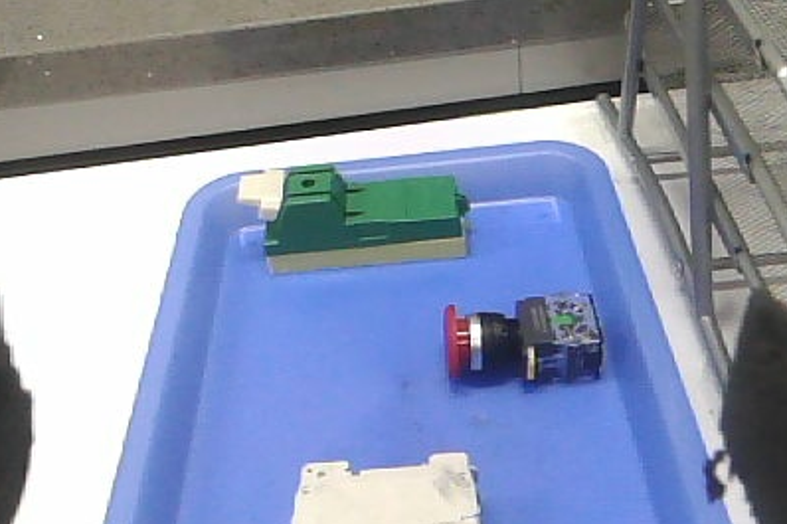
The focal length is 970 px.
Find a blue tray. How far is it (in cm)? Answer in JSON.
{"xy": [273, 374], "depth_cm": 51.0}
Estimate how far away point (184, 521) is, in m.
0.443
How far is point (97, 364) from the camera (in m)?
0.534
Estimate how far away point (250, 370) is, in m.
0.515
